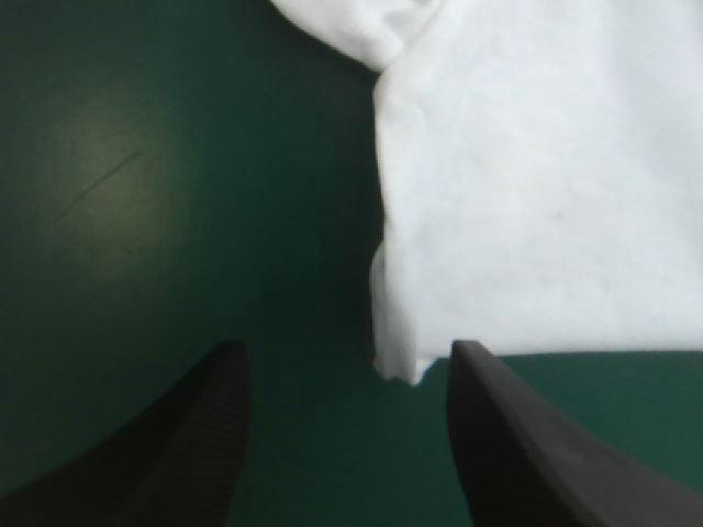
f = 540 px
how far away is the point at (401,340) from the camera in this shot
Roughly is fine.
5 in
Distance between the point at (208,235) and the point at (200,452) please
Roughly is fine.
3 in
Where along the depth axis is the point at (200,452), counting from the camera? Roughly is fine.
3 in
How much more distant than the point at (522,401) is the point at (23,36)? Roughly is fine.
2 in
